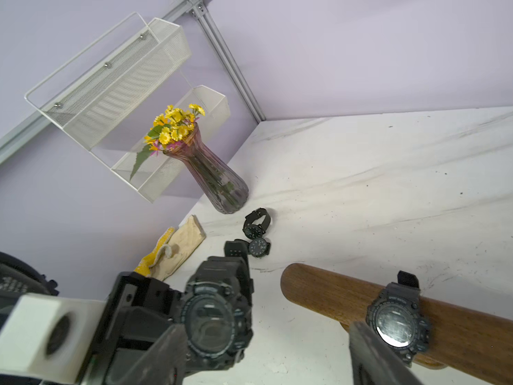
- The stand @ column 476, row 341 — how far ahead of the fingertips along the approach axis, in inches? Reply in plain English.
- Moving straight along its axis, the tool tip reaches the level of the stand @ column 476, row 341 after 2.5 in.
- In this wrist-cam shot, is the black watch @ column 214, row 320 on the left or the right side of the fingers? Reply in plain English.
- To bring the tool in line with the black watch @ column 214, row 320, nudge it left.
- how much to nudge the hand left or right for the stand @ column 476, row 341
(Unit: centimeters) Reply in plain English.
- To line the gripper up with the stand @ column 476, row 341, it needs to move 17.5 cm to the right.
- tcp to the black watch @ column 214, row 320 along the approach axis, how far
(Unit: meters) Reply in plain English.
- The remaining forward travel before the fingers are even with the black watch @ column 214, row 320 is 0.041 m.
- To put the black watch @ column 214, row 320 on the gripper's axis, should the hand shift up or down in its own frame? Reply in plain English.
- For pointing at the black watch @ column 214, row 320, the required vertical shift in the end effector's frame is down.
